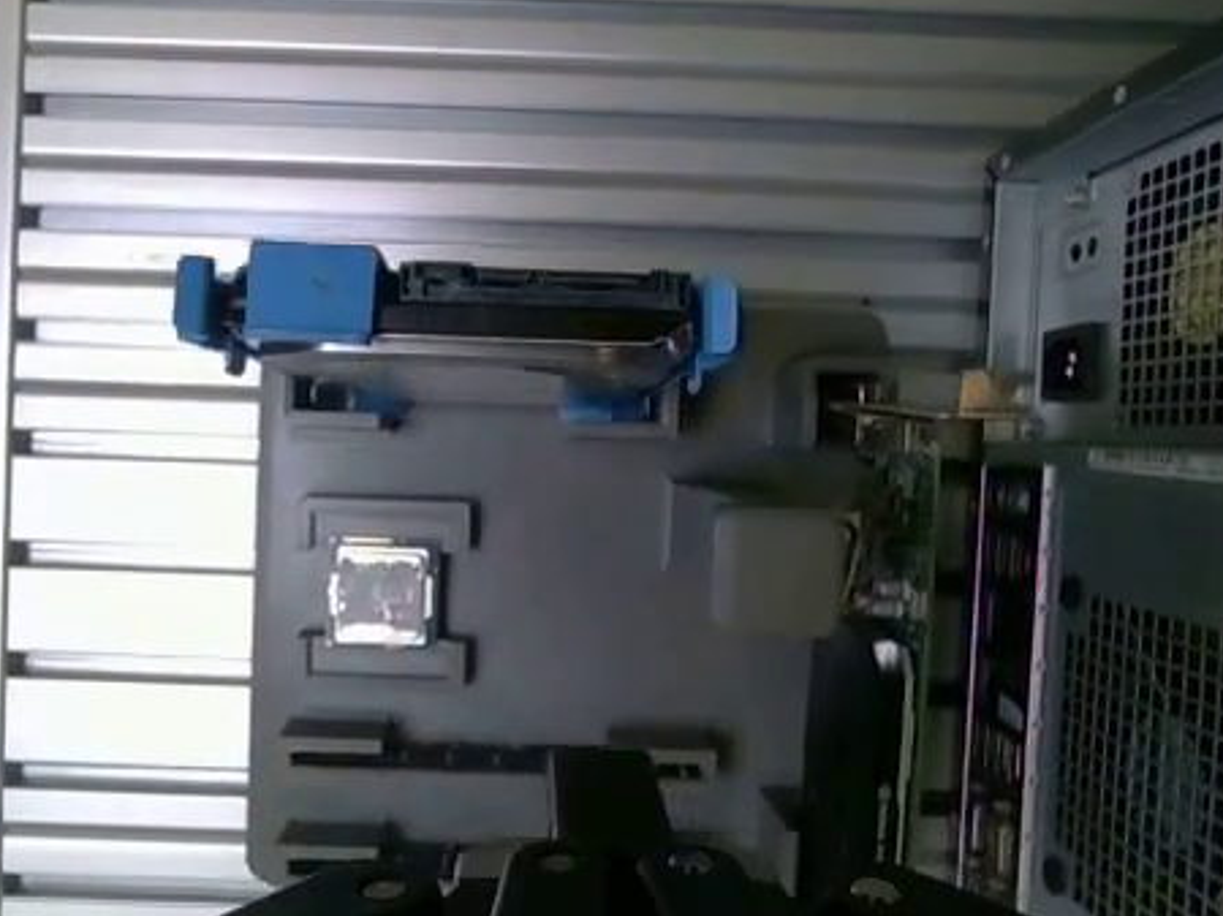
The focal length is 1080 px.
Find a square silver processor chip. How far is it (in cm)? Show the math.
Pixel: (381, 577)
Opposite edges: (330, 593), (433, 593)
Span in the image = 433 - 330 = 103 px
Actual span ≈ 3.4 cm
Distance from the camera = focal length · actual span / span in the image = 1080 · 3.4 / 103 = 35.7 cm
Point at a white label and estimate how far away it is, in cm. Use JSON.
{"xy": [1216, 468], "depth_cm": 24.6}
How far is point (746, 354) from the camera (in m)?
0.37
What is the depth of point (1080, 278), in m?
0.34
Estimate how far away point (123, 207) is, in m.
0.38
